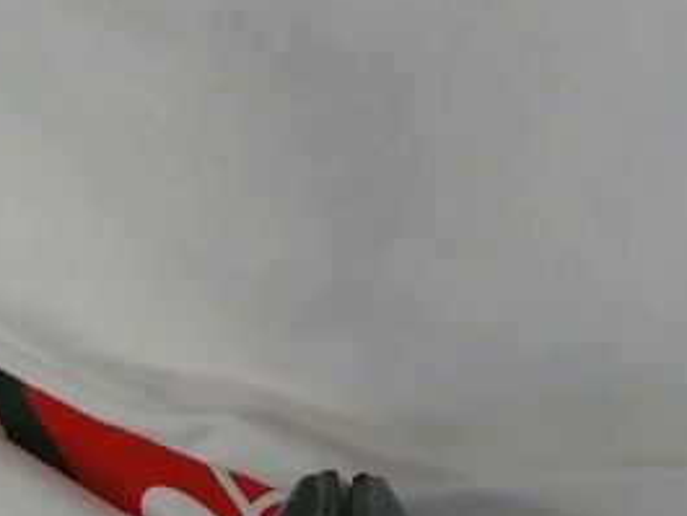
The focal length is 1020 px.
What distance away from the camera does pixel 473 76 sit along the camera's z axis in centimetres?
14.7

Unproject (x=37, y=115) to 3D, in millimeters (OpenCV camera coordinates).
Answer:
(-49, -22, 167)

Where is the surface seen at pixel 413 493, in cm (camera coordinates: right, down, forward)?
(1.1, 3.8, 15.9)

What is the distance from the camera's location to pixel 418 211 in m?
0.152

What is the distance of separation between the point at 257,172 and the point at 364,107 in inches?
0.76

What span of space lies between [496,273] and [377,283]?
0.018m

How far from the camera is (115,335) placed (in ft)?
0.553

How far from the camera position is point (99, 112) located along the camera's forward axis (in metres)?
0.164

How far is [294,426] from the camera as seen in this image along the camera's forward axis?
162mm

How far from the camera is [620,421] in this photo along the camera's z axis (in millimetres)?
147

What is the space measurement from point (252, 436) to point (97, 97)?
0.194 feet

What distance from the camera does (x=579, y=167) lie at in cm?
14.4

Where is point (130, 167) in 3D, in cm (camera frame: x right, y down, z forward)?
(-3.4, -1.4, 16.4)

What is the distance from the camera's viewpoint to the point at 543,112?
0.145 metres

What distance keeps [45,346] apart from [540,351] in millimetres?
83

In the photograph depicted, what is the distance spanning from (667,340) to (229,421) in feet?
0.229

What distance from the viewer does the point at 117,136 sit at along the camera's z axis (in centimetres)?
16.4
